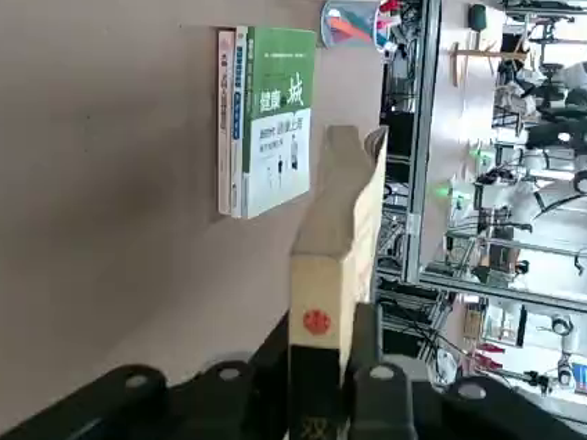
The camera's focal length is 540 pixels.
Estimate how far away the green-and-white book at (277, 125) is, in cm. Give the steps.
True size ≈ 23.3 cm
Endpoints: (274, 205), (281, 29)
Size in the image = √((281 - 274)² + (205 - 29)²) = 176 px
Depth = focal length · true size / size in the image = 540 · 23.3 / 176 = 71.5 cm
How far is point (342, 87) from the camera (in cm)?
104.5
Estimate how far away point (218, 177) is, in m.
0.670
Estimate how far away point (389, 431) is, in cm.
8.4
